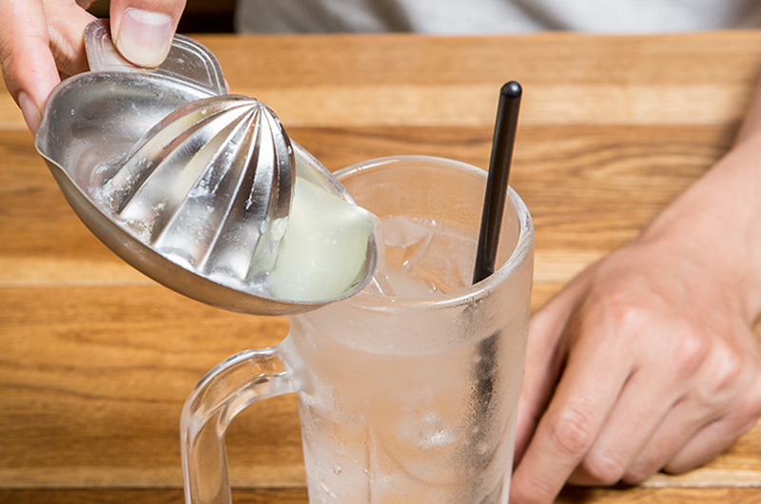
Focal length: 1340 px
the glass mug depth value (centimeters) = 47
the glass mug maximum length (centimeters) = 15
